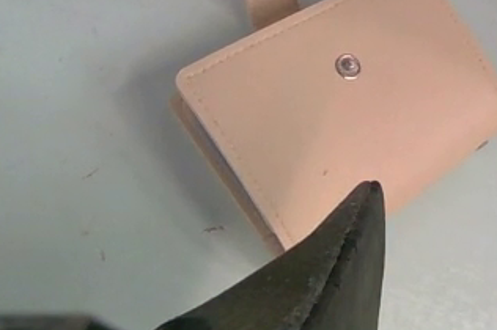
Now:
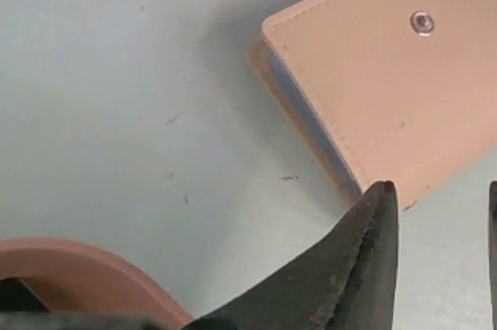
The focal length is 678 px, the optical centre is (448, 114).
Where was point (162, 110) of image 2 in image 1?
[79, 165]
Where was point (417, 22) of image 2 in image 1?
[342, 66]
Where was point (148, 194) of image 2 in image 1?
[62, 252]
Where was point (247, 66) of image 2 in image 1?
[170, 115]
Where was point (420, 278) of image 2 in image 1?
hidden
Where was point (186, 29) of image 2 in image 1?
[106, 79]
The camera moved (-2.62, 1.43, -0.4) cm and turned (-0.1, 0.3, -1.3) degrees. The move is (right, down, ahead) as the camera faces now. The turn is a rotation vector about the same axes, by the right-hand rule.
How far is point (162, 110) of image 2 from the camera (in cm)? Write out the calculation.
Same point in image 1: (79, 165)
Lens distortion: small
Corrected for the turn = (79, 165) rotated by (0.1, -0.3, 1.3) degrees = (73, 156)
Parallax in x = 73 - 162 = -89 px
Pixels from centre = 73 - 448 = -375 px
Depth = (focal length * move right - pixels from centre * move ahead) / parallax = (678 * (-2.62) - (-375) * (-0.4)) / (-89) = (-1776.36 - 150) / (-89) = -1926.36 / (-89) = 21.6 cm
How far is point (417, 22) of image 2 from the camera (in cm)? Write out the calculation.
Same point in image 1: (342, 66)
Lens distortion: small
Corrected for the turn = (342, 66) rotated by (0.1, -0.3, 1.3) degrees = (339, 62)
Parallax in x = 339 - 417 = -78 px
Pixels from centre = 339 - 448 = -109 px
Depth = (focal length * move right - pixels from centre * move ahead) / parallax = (678 * (-2.62) - (-109) * (-0.4)) / (-78) = (-1776.36 - 43.6) / (-78) = -1819.96 / (-78) = 23.3 cm
